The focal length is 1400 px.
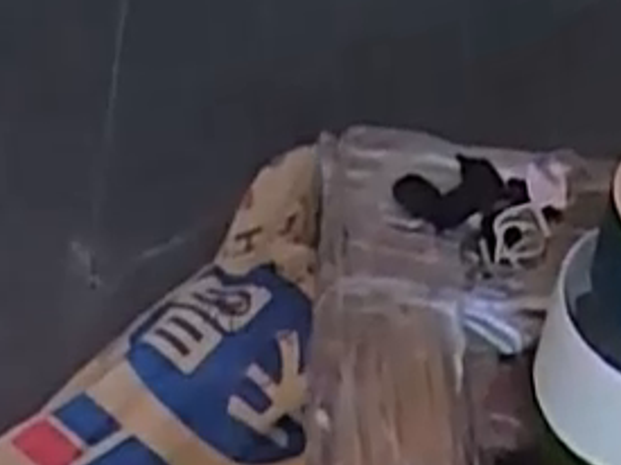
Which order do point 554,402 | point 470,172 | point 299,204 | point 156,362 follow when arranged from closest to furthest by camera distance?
1. point 554,402
2. point 470,172
3. point 156,362
4. point 299,204

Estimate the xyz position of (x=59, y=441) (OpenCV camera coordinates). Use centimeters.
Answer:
(-18.4, 15.4, 103.5)

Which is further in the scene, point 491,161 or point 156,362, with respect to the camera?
point 156,362

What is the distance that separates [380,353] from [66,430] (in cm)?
61.1

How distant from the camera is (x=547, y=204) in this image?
0.522m

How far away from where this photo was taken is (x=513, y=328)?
18.96 inches

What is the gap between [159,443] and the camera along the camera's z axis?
1043mm

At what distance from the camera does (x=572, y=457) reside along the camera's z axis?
434 mm

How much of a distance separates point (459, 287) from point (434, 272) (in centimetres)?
1.2

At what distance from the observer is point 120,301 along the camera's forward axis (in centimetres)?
159.1

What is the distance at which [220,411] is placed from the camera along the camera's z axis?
1.073 metres

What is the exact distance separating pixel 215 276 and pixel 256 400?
0.393 ft

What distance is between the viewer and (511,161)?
538mm

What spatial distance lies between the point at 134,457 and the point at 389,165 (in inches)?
22.37

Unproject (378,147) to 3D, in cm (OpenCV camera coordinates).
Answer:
(2.6, -3.3, 54.3)

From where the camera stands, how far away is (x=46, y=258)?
160.4cm

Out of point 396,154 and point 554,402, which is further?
point 396,154

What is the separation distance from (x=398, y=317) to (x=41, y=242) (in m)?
1.169

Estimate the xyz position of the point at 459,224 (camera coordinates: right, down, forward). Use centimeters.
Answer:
(5.4, -0.3, 50.7)

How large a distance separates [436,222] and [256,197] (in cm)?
93.5

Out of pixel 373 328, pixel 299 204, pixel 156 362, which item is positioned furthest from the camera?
pixel 299 204

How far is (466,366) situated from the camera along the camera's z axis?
1.538 ft

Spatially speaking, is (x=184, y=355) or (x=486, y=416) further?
(x=184, y=355)
